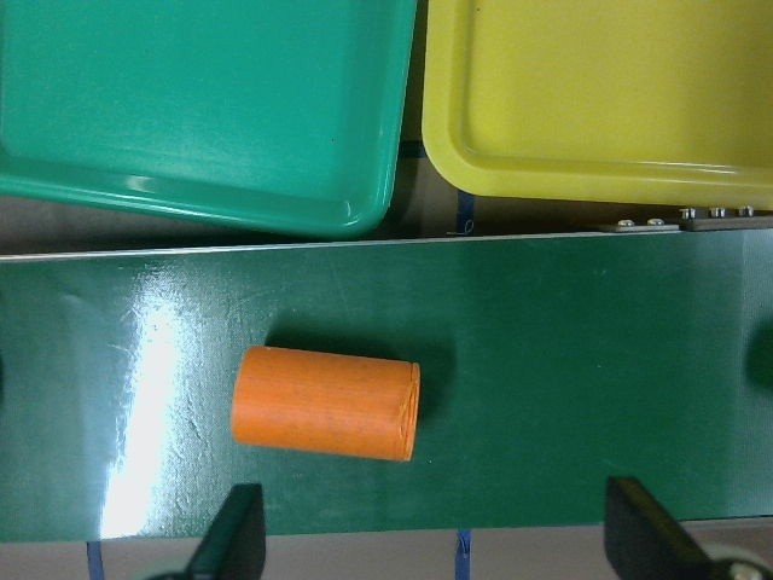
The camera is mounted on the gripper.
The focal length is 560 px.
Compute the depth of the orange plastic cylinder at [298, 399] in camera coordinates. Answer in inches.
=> 9.9
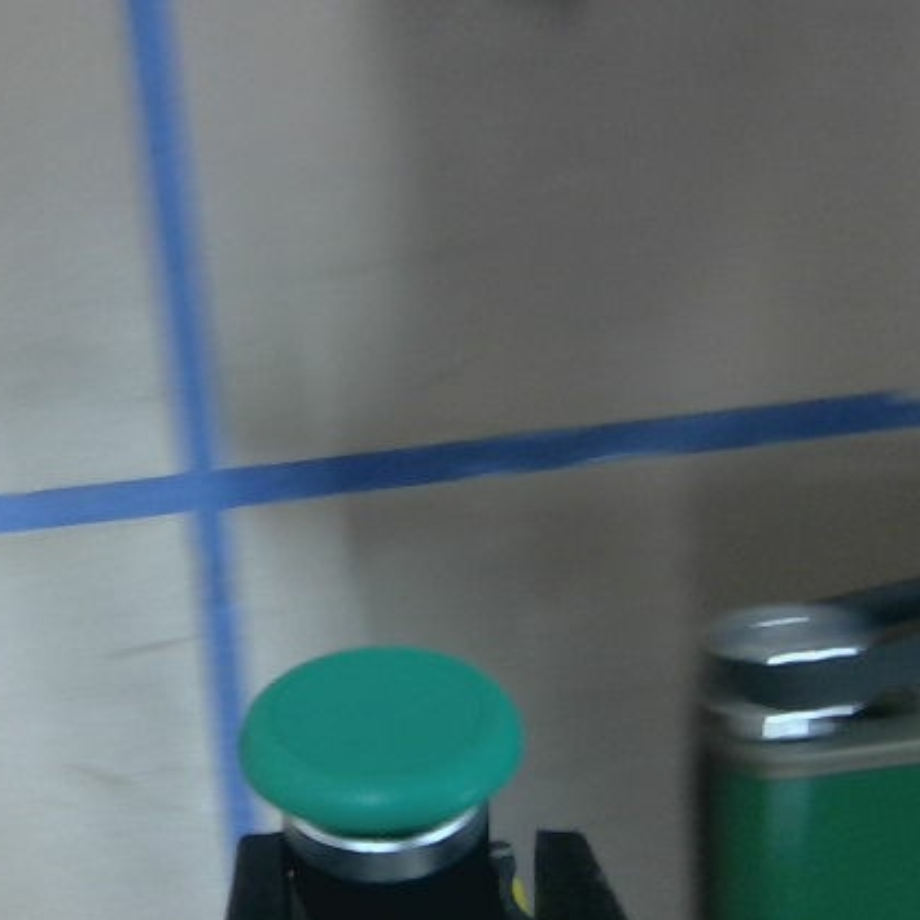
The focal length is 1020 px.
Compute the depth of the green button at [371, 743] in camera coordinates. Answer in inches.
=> 5.3
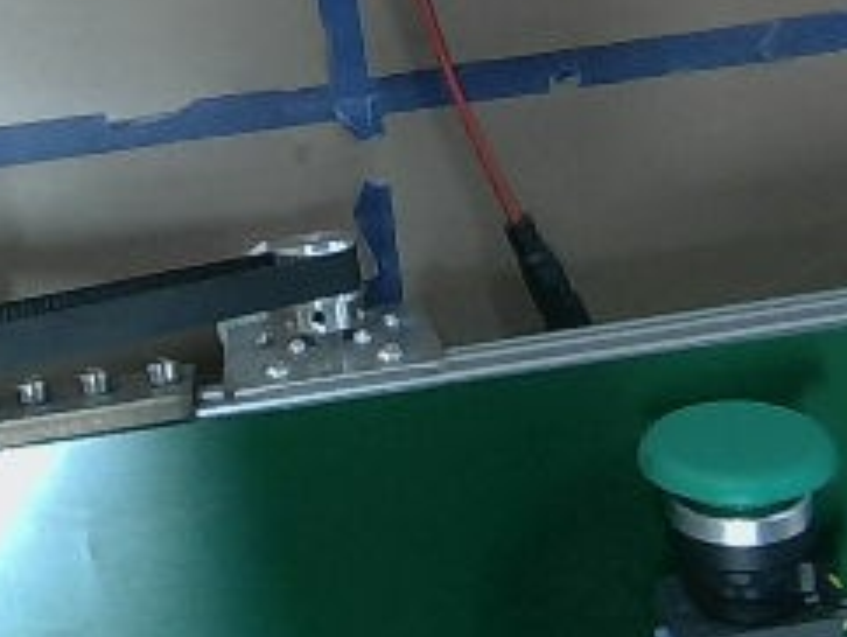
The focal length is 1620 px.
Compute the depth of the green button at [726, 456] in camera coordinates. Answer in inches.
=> 12.9
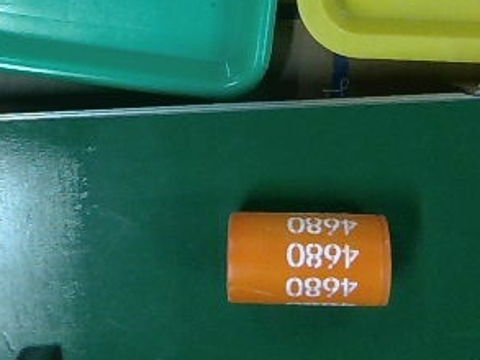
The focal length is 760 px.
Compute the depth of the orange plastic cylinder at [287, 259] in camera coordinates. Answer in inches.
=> 15.1
